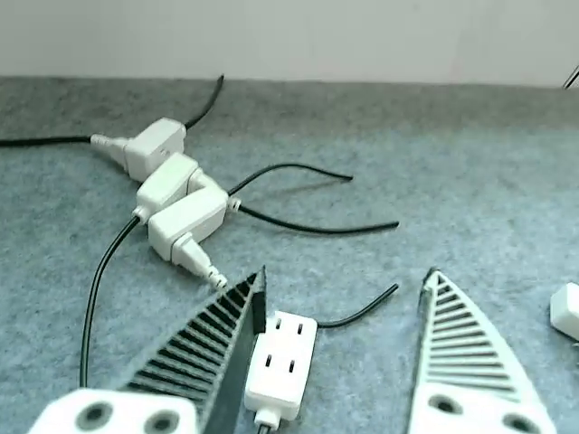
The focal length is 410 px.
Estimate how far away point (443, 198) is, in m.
0.355
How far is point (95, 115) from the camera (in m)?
0.352
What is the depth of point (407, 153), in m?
0.394
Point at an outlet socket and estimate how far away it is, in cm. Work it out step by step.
Pixel: (279, 357)
Endpoints: (269, 407), (293, 314)
Size in pixels = √((293 − 269)² + (407 − 314)²) = 96 px
True size ≈ 4.8 cm
Distance from the camera = focal length × true size / size in pixels = 410 × 4.8 / 96 = 20.5 cm
